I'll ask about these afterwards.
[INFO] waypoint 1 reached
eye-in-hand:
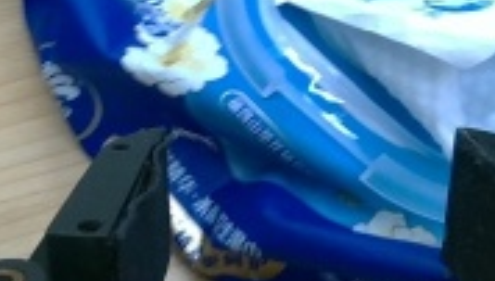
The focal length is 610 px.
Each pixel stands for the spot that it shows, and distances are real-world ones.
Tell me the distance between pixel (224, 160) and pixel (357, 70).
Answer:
Around 0.037 m.
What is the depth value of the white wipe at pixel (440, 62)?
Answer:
Around 0.125 m.
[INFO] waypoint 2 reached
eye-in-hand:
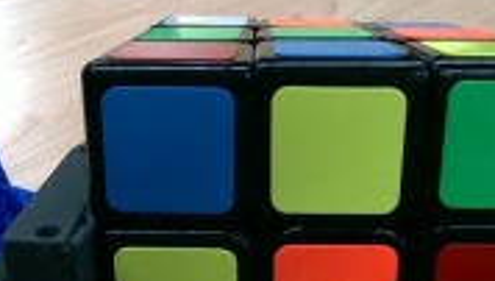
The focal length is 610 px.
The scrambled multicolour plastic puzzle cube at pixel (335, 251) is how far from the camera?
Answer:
Around 0.072 m.
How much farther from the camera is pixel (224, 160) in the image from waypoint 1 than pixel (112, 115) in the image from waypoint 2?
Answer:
0.071 m.
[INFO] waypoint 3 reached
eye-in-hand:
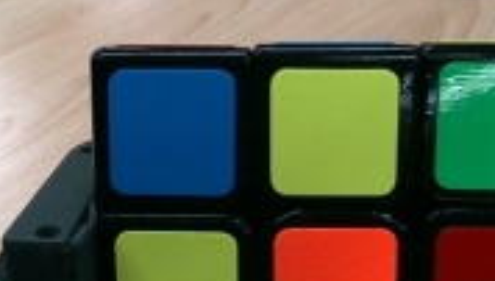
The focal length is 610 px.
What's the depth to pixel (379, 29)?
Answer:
Around 0.353 m.
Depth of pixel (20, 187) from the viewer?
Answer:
Around 0.257 m.
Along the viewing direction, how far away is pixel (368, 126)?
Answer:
Around 0.072 m.
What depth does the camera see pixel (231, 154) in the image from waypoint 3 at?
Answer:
Around 0.073 m.
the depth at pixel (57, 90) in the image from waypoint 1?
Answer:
Around 0.167 m.
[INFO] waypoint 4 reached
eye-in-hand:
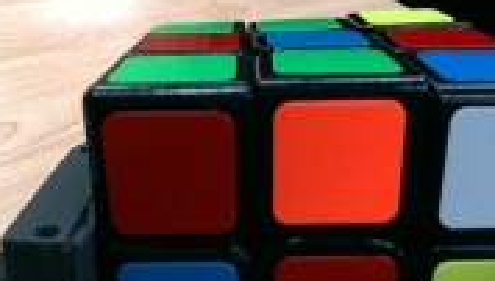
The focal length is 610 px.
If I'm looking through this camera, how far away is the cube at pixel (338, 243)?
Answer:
Around 0.074 m.
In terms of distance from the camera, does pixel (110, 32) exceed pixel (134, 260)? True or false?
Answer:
True.
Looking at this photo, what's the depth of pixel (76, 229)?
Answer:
Around 0.073 m.
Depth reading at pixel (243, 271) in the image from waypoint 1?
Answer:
Around 0.138 m.
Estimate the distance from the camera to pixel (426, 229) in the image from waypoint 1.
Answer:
Around 0.123 m.
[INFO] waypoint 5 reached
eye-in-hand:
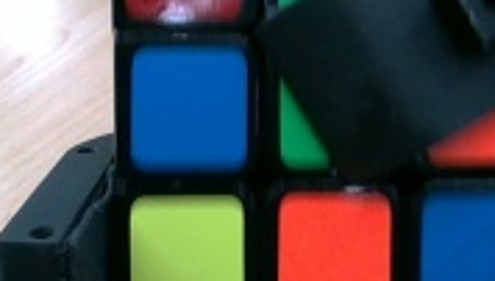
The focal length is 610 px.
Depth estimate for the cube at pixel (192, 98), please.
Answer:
Around 0.077 m.
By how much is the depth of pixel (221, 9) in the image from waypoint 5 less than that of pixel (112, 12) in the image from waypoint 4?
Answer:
0.321 m.
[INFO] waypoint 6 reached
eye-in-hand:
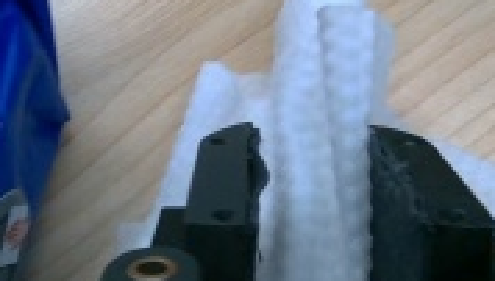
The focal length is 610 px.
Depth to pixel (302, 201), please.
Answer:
Around 0.102 m.
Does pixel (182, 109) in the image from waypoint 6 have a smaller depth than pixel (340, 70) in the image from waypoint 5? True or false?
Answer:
False.
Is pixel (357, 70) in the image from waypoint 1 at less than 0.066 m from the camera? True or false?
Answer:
False.
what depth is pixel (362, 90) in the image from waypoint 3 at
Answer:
Around 0.071 m.
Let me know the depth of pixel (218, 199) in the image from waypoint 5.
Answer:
Around 0.078 m.
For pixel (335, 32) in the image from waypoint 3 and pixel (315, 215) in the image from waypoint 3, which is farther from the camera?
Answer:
Pixel (335, 32) in the image from waypoint 3.
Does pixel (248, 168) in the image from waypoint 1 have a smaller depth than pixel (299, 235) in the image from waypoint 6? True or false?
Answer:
False.
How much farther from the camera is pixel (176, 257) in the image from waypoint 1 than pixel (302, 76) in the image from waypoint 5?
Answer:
0.075 m.
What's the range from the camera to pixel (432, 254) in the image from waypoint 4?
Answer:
Around 0.074 m.
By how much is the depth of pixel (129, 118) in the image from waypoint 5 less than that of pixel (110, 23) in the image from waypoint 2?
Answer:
0.275 m.
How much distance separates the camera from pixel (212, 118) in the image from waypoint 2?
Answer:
Around 0.070 m.
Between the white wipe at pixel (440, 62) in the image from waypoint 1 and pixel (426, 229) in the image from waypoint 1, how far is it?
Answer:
Around 0.034 m.
